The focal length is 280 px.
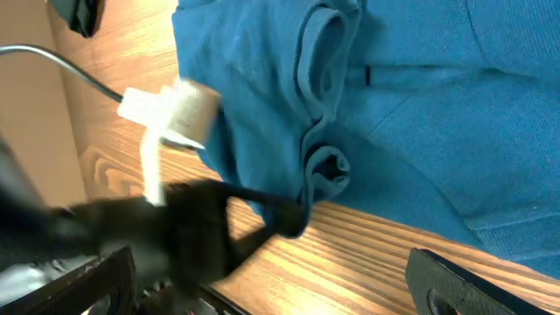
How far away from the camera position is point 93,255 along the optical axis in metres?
0.149

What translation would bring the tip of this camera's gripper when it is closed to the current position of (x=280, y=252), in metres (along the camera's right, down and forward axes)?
(0.004, 0.073, 0.223)

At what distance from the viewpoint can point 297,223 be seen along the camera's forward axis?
0.217 m

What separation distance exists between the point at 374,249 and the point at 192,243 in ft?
0.506

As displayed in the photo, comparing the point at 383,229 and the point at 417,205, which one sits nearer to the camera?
the point at 417,205

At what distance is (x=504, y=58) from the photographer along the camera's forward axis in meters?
0.139

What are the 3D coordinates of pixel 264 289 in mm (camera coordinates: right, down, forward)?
(-16, 165, 351)

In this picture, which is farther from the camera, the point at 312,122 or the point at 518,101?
the point at 312,122

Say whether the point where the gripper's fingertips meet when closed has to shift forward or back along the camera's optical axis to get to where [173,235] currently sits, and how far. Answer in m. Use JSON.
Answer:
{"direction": "forward", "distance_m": 0.068}

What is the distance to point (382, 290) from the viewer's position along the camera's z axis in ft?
0.799

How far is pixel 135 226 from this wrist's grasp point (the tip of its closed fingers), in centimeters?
10.1

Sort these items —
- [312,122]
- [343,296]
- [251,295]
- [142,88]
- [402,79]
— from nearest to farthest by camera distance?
1. [402,79]
2. [312,122]
3. [343,296]
4. [251,295]
5. [142,88]

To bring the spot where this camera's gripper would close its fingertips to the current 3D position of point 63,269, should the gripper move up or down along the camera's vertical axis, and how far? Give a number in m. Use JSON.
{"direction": "down", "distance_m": 0.023}

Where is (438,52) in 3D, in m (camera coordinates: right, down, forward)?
(0.092, -0.059, 0.159)

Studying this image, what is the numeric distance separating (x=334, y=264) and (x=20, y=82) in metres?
0.832

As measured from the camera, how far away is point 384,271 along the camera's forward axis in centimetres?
23.8

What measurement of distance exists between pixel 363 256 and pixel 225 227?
138mm

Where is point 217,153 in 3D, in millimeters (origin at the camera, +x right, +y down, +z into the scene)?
(-62, -3, 295)

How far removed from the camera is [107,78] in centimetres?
54.0

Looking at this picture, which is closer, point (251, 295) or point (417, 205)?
point (417, 205)

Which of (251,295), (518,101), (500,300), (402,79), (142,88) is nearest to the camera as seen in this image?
(500,300)

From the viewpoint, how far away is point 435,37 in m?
0.158

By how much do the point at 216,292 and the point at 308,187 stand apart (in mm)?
297

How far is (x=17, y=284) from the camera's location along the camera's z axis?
0.445ft

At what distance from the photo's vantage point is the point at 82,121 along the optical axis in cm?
69.4

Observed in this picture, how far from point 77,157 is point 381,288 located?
0.856 m

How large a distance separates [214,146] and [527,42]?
24.8 centimetres
